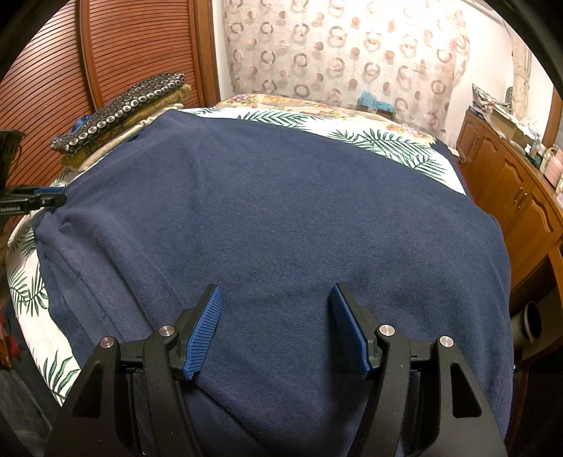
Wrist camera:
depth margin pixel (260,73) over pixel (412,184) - 60.6 inches
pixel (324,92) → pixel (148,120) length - 73.0 inches
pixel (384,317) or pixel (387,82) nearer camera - Pixel (384,317)
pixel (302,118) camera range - 12.1 inches
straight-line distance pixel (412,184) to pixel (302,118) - 8.1 inches
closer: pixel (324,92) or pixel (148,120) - Pixel (148,120)
